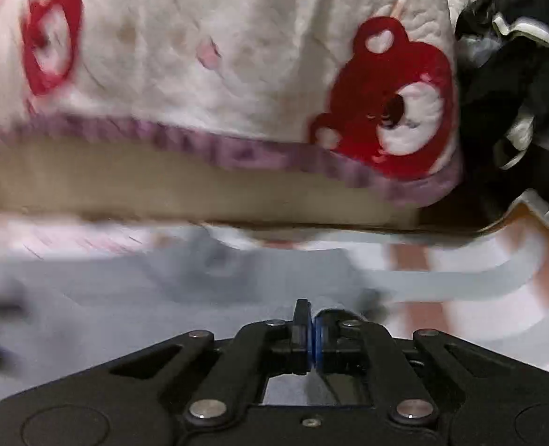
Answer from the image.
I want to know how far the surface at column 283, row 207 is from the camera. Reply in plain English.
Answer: In camera coordinates, the surface at column 283, row 207 has a depth of 21 inches.
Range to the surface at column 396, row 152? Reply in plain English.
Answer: Along the camera's viewing axis, the surface at column 396, row 152 is 17 inches out.
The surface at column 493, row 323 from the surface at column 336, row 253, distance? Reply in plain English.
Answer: Measured point to point, the surface at column 493, row 323 and the surface at column 336, row 253 are 9 inches apart.
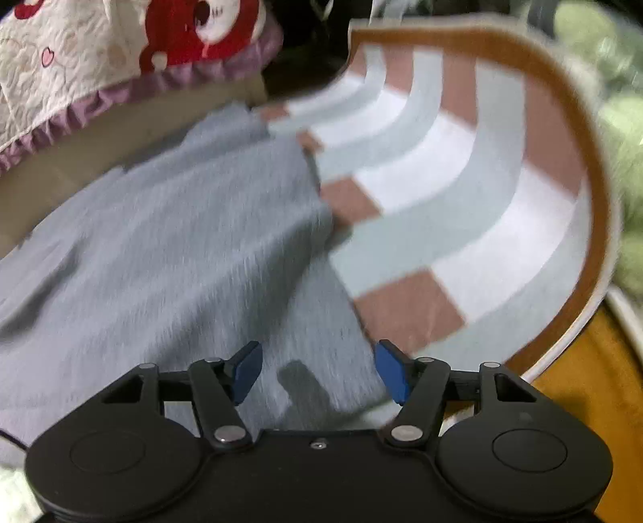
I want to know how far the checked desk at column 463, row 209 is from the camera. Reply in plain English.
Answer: In camera coordinates, the checked desk at column 463, row 209 has a depth of 9 inches.
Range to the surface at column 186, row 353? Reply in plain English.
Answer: Along the camera's viewing axis, the surface at column 186, row 353 is 7 inches out.
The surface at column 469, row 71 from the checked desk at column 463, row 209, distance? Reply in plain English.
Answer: Measured point to point, the surface at column 469, row 71 and the checked desk at column 463, row 209 are 5 inches apart.
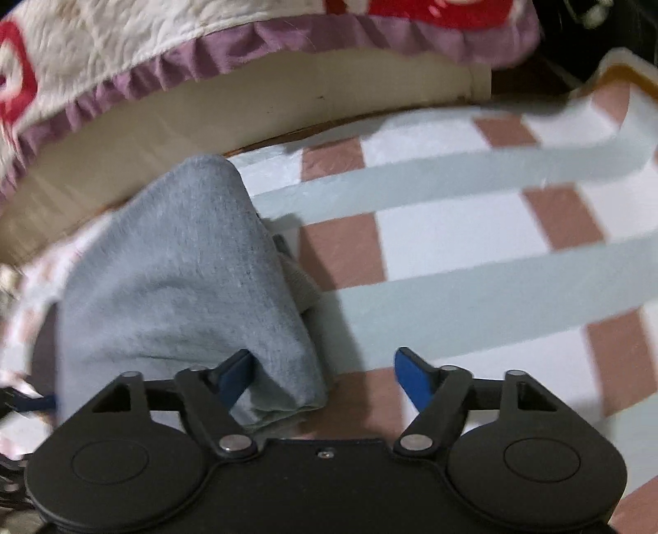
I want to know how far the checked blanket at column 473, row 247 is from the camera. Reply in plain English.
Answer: In camera coordinates, the checked blanket at column 473, row 247 has a depth of 7 inches.
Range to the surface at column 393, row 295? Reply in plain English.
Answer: Along the camera's viewing axis, the surface at column 393, row 295 is 7 inches out.
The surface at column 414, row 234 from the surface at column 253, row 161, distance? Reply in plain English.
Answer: Measured point to point, the surface at column 414, row 234 and the surface at column 253, row 161 are 8 inches apart.
